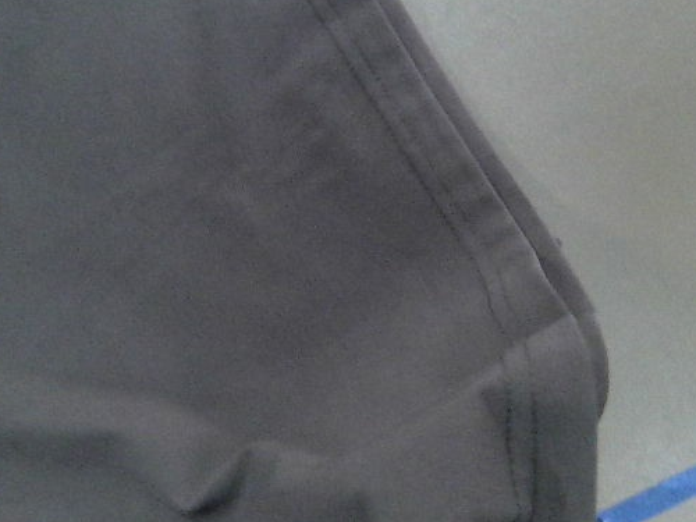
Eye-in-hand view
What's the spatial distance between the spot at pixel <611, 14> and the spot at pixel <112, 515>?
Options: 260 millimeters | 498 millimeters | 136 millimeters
260 millimeters

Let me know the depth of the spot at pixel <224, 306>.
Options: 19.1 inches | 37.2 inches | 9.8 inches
9.8 inches

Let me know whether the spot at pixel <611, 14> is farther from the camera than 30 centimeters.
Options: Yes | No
No

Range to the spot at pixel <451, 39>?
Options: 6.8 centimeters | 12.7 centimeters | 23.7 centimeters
23.7 centimeters

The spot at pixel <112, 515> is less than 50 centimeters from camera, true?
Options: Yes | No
Yes

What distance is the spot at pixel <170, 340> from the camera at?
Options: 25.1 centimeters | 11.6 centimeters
25.1 centimeters

